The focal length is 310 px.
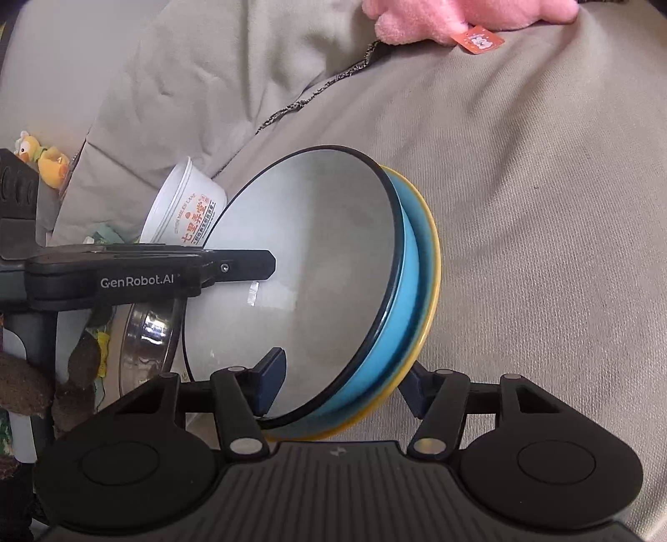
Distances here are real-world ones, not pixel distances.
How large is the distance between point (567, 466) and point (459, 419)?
0.096 ft

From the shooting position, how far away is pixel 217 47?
323 mm

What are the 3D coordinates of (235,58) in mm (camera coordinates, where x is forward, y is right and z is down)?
(342, -149, -322)

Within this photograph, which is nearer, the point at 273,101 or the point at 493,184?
the point at 493,184

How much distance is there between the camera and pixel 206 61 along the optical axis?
34.0 centimetres

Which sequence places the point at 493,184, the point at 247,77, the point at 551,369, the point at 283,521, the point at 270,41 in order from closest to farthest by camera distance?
the point at 283,521 < the point at 551,369 < the point at 493,184 < the point at 270,41 < the point at 247,77

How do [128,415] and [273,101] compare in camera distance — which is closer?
[128,415]

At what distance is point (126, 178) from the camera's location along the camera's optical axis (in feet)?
1.724

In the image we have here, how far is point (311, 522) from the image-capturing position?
3.8 centimetres

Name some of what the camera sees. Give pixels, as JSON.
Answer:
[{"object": "yellow duck toy", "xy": [46, 161]}, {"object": "yellow plate", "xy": [435, 274]}]

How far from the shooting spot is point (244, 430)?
0.200 feet

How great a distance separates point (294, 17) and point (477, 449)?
453 mm

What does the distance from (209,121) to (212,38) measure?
0.150 metres

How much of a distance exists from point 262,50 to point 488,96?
1.054 feet

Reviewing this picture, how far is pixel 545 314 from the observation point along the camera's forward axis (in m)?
0.131

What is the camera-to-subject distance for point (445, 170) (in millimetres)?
198

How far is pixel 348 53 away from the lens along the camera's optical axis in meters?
0.334

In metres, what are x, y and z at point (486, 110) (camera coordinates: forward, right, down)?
(0.189, 0.111, -0.130)
